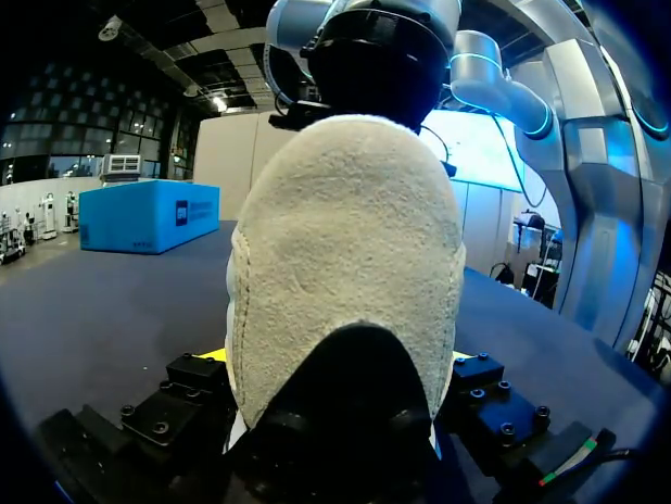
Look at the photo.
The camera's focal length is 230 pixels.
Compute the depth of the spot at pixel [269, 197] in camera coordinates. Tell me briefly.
Estimated at 0.06 m.
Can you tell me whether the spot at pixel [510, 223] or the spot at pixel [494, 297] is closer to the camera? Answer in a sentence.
That would be the spot at pixel [494, 297].
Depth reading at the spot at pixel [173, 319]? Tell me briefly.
Somewhere near 0.16 m.
